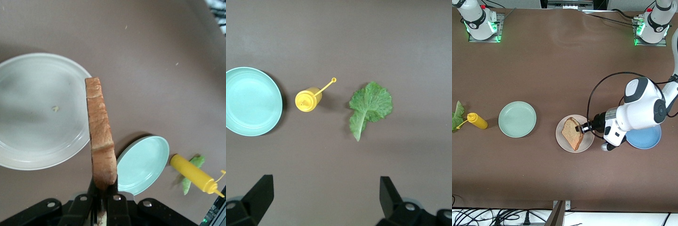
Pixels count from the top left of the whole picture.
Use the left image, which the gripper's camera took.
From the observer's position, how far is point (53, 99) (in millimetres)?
306

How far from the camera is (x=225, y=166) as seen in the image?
1009 mm

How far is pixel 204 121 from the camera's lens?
2.109ft

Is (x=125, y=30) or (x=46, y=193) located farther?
(x=46, y=193)

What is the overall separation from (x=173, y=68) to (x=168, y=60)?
0.029 m

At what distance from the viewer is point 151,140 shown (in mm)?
495

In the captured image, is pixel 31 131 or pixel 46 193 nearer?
pixel 31 131

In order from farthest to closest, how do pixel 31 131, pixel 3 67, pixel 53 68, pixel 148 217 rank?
pixel 31 131
pixel 53 68
pixel 3 67
pixel 148 217

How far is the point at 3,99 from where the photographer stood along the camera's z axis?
0.263 meters

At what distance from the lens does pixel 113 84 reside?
367 mm

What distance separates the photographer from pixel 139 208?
10.6cm

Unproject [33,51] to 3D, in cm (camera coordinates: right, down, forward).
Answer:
(-11.6, -9.0, 26.7)

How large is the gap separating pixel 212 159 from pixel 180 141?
354 millimetres

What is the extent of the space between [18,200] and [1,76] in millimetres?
248

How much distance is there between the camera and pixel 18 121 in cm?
28.6

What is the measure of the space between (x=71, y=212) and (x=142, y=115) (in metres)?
0.370

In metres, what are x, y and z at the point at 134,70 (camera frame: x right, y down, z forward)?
(0.045, -0.088, 0.382)
